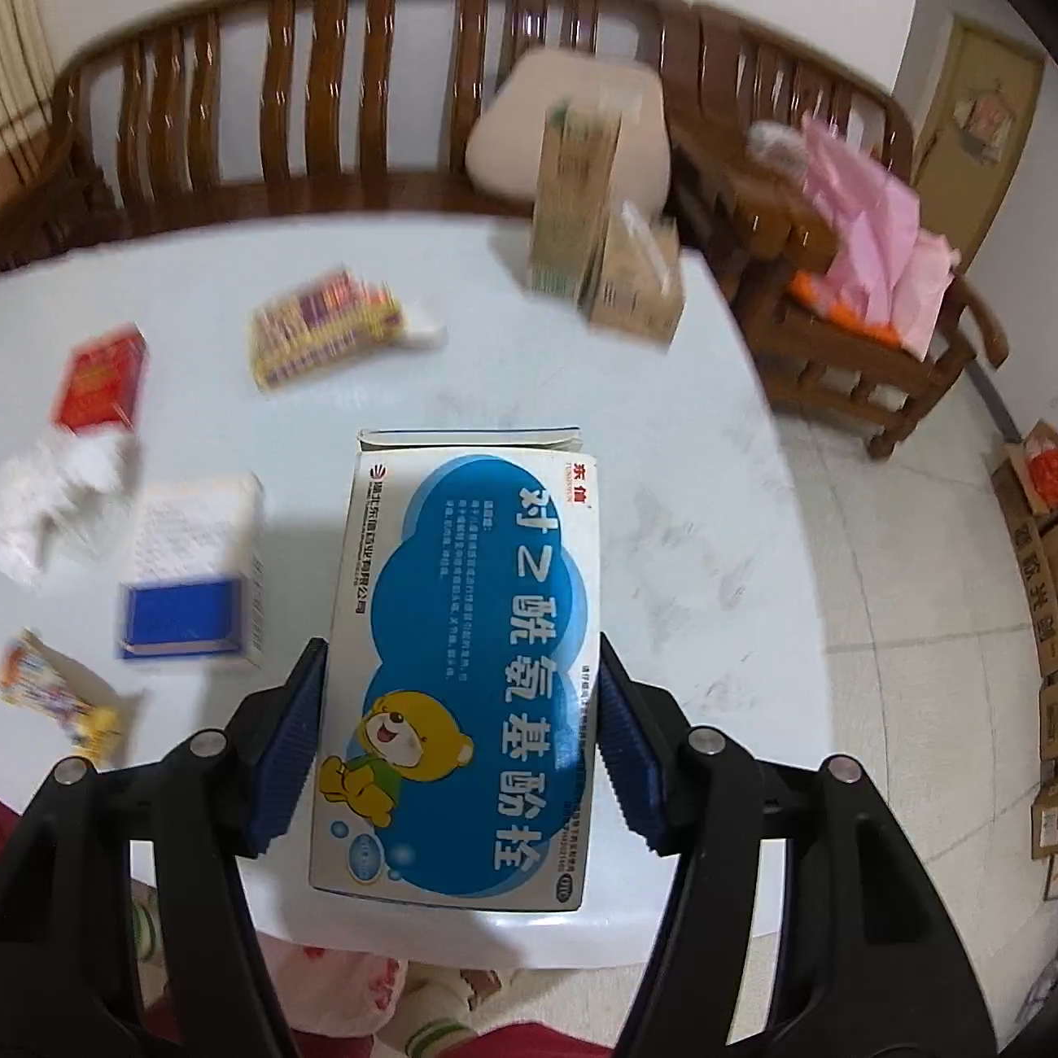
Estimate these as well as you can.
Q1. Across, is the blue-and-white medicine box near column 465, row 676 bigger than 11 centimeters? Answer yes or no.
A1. No.

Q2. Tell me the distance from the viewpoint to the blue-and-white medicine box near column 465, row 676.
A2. 0.097 meters.

